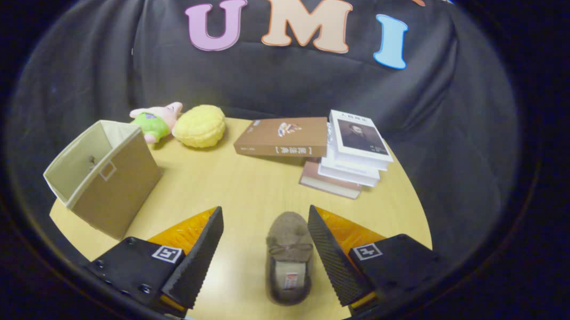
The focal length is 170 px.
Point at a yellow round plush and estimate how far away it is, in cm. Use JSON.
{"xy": [200, 126], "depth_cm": 48.1}
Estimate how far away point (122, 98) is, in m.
0.68
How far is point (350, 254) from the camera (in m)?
0.07
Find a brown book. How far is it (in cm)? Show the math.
Location: (282, 138)
Endpoints: (237, 139), (327, 139)
Size in pixels = 327 − 237 = 90 px
Actual size ≈ 26.1 cm
Depth = focal length × actual size / size in pixels = 170 × 26.1 / 90 = 49.3 cm
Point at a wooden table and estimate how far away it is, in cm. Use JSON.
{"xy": [248, 190], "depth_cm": 41.1}
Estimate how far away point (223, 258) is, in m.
0.26
